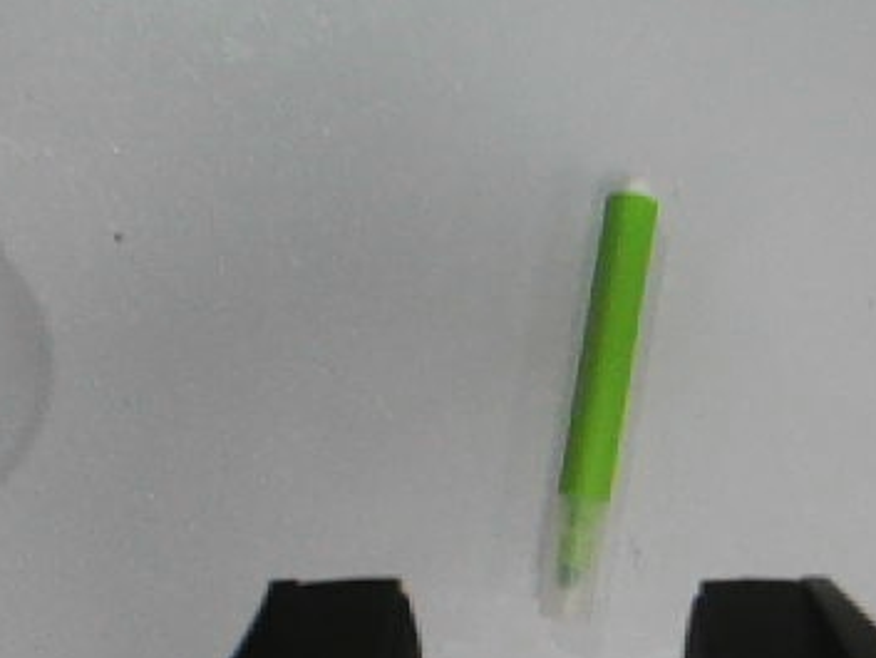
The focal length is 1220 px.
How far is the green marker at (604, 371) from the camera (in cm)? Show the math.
Physical span ~ 12.6 cm
Endpoints: (566, 609), (635, 188)
Apparent span = sqrt((635 - 566)**2 + (609 - 188)**2) = 427 px
Distance = focal length * physical span / apparent span = 1220 * 12.6 / 427 = 36.0 cm
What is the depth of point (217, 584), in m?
0.358
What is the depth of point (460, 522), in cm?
36.1
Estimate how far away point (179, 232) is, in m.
0.373
